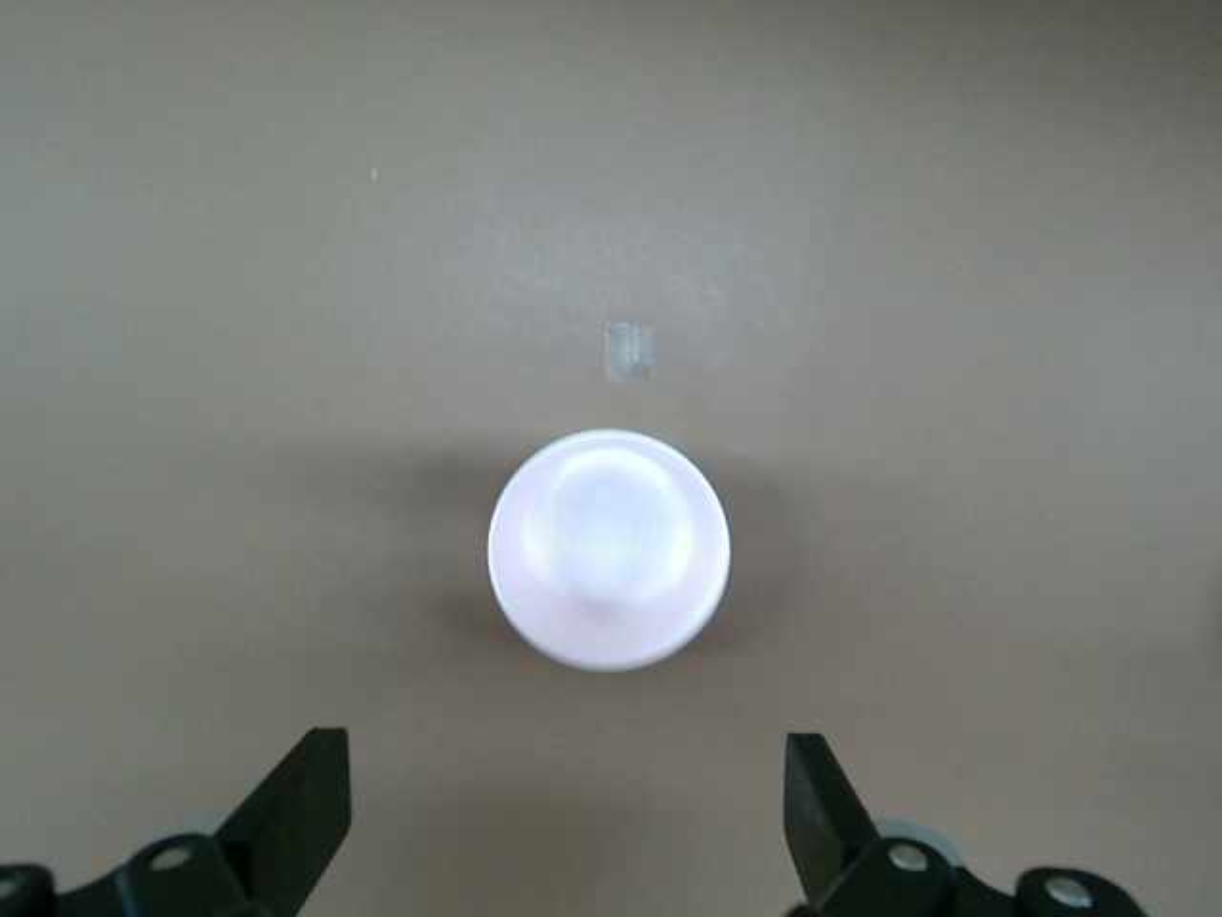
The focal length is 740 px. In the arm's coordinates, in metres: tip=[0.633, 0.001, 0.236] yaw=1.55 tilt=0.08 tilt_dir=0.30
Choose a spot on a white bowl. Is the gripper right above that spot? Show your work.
White bowl: at (608, 535)
Where the gripper would land: (587, 511)
Offset right in the image ≈ 0.010 m
Offset up in the image ≈ -0.014 m
Image right, in the arm's axes = (cos(yaw), sin(yaw)) = (cos(1.55), sin(1.55)) = (0.021, 1.000)
Image up, in the arm's axes = (-sin(yaw), cos(yaw)) = (-1.000, 0.021)
Move = offset right × image right + offset up × image up = 0.010 × (0.021, 1.000) + (-0.014) × (-1.000, 0.021) = (0.014, 0.010) m
Goal = tip + move = (0.633, 0.001) + (0.014, 0.010) = (0.647, 0.011) m
Distance to move = √(0.014² + 0.010²) = 0.017 m
Lined up (within 0.02 m)? 0.017 < 0.02, so yes
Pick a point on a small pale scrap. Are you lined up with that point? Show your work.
Small pale scrap: at (631, 342)
Where the gripper would land: (587, 511)
Offset right in the image ≈ 0.025 m
Offset up in the image ≈ 0.090 m
Image right, in the arm's axes = (cos(yaw), sin(yaw)) = (cos(1.55), sin(1.55)) = (0.021, 1.000)
Image up, in the arm's axes = (-sin(yaw), cos(yaw)) = (-1.000, 0.021)
Move = offset right × image right + offset up × image up = 0.025 × (0.021, 1.000) + 0.090 × (-1.000, 0.021) = (-0.089, 0.027) m
Goal = tip + move = (0.633, 0.001) + (-0.089, 0.027) = (0.544, 0.028) m
Distance to move = √((-0.089)² + 0.027²) = 0.093 m
Lined up (within 0.02 m)? 0.093 ≥ 0.02, so no
